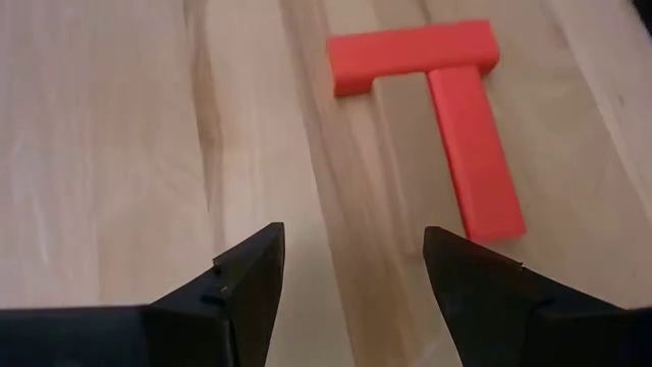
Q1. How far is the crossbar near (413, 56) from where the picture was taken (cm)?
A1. About 14.9 cm

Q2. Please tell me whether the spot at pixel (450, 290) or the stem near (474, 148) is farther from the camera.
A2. The stem near (474, 148)

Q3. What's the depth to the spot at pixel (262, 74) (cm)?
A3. About 15.9 cm

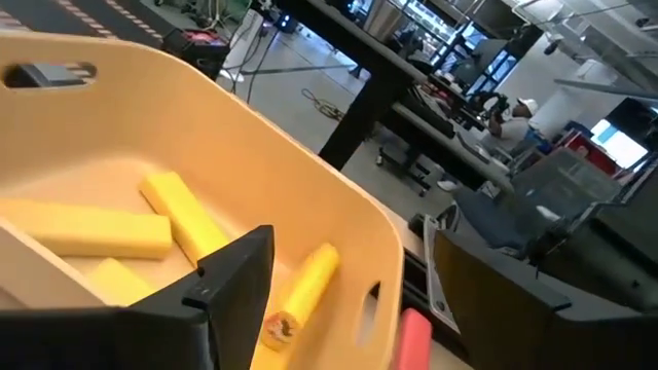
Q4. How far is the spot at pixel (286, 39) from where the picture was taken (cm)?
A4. About 452.9 cm

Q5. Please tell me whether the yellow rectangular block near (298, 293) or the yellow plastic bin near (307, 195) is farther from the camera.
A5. The yellow plastic bin

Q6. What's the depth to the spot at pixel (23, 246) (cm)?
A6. About 10.8 cm

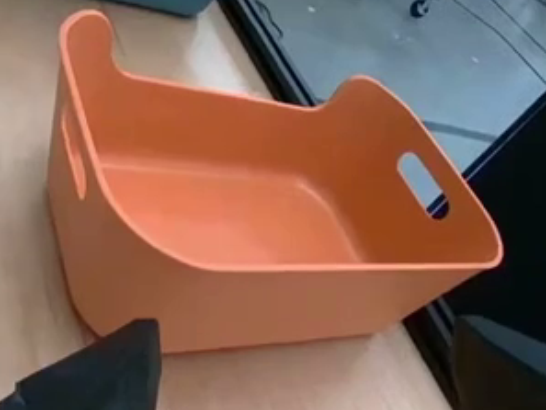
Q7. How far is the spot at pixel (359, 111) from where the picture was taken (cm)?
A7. About 36.0 cm

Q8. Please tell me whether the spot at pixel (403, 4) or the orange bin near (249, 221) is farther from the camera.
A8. The spot at pixel (403, 4)

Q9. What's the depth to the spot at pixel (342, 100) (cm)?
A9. About 35.9 cm

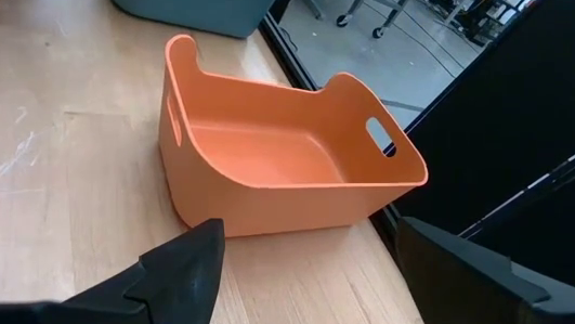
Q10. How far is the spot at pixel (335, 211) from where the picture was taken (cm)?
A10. About 26.1 cm

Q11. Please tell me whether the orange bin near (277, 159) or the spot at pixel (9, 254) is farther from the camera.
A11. The orange bin near (277, 159)

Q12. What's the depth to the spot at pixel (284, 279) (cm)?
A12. About 24.9 cm

